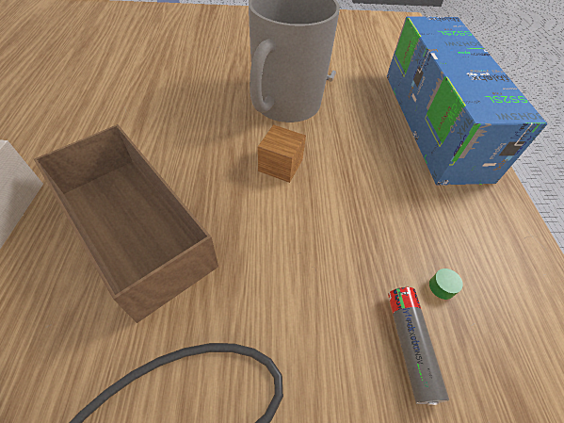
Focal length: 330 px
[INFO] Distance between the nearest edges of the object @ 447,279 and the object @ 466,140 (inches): 3.5
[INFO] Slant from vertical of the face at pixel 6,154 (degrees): 0
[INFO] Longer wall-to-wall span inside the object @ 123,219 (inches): 5.2
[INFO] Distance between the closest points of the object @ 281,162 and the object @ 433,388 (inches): 4.8
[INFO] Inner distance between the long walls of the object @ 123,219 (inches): 2.4
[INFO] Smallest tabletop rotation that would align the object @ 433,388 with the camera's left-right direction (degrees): 87
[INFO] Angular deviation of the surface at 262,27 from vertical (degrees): 0
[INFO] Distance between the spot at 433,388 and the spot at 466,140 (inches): 7.0
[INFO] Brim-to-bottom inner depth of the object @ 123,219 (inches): 1.6
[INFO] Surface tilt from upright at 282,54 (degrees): 1
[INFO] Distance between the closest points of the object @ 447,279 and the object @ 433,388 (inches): 0.7
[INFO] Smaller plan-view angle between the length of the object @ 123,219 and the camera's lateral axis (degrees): 49
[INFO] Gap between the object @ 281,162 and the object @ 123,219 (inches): 3.2
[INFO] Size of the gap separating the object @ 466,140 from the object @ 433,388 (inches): 4.5
